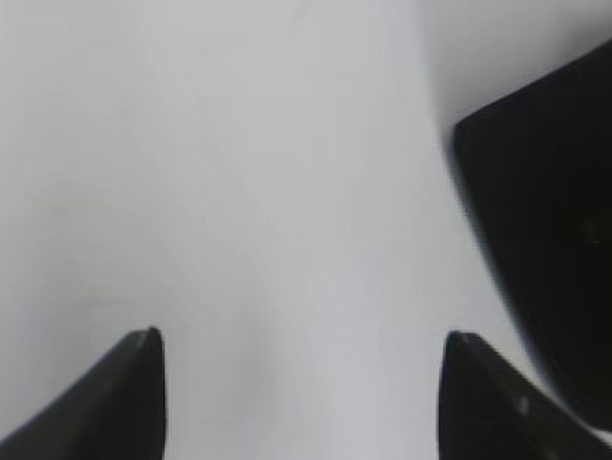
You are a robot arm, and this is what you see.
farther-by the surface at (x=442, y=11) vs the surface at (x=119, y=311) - 46 mm
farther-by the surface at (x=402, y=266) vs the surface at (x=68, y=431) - 233 mm
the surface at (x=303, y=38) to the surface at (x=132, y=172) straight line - 108 mm
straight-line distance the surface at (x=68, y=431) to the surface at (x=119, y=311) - 226 mm
